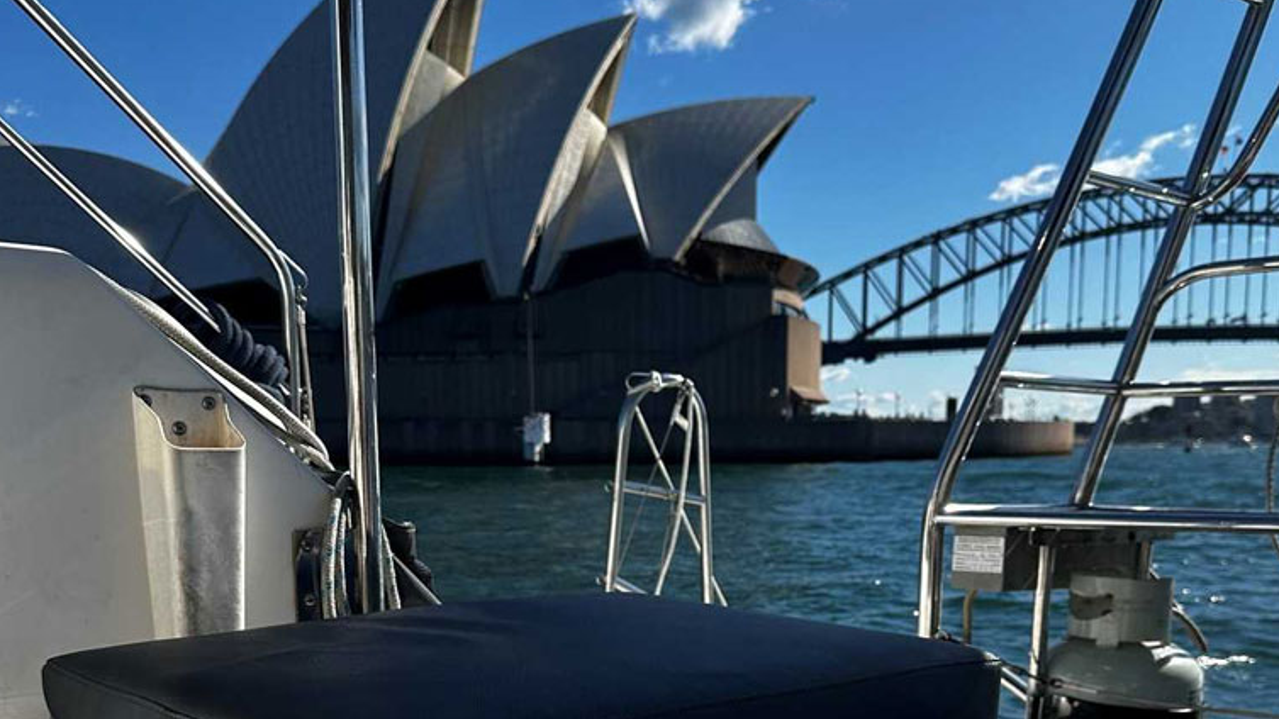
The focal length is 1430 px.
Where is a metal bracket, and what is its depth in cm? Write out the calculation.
Location: (307, 572)
Edges: (307, 528), (309, 619)
Apparent size = sqrt((309 - 307)**2 + (619 - 528)**2) = 91 px
Real size ~ 14.0 cm
Distance from the camera = focal length * real size / apparent size = 1430 * 14.0 / 91 = 220.0 cm
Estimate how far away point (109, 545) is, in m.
2.079
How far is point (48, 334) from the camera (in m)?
2.045
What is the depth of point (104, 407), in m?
2.069
